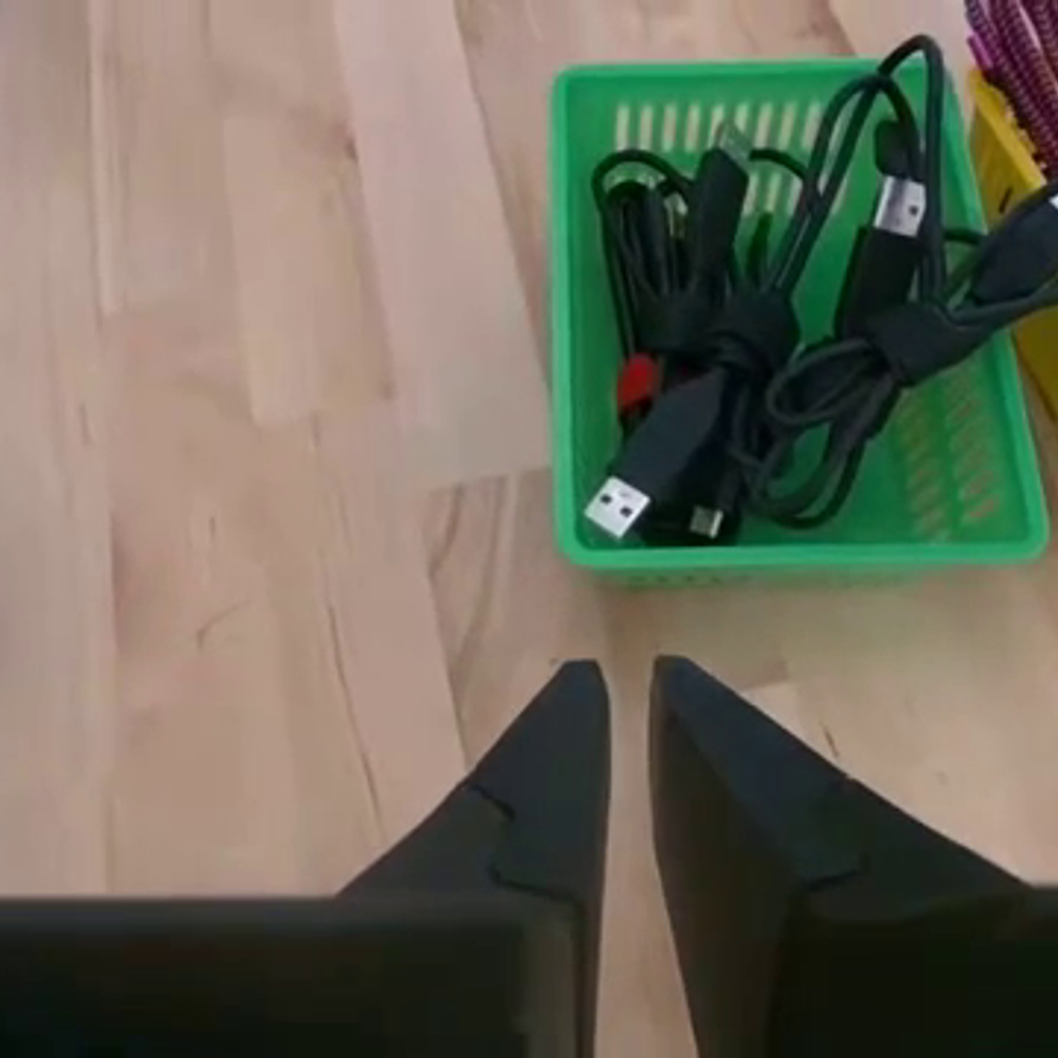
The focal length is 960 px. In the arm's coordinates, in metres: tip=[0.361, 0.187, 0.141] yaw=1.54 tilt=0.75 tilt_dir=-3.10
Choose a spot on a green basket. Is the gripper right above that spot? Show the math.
Green basket: at (947, 495)
Going straight down, the gripper lands at: (617, 827)
Offset right in the picture ≈ 0.089 m
Offset up in the picture ≈ 0.082 m
Picture right, in the arm's axes = (cos(yaw), sin(yaw)) = (cos(1.54), sin(1.54)) = (0.031, 1.000)
Picture up, in the arm's axes = (-sin(yaw), cos(yaw)) = (-1.000, 0.031)
Move = offset right × picture right + offset up × picture up = 0.089 × (0.031, 1.000) + 0.082 × (-1.000, 0.031) = (-0.079, 0.092) m
Goal = tip + move = (0.361, 0.187) + (-0.079, 0.092) = (0.282, 0.279) m
Length of the move = √((-0.079)² + 0.092²) = 0.121 m
Lined up (within 0.02 m)? 0.121 ≥ 0.02, so no
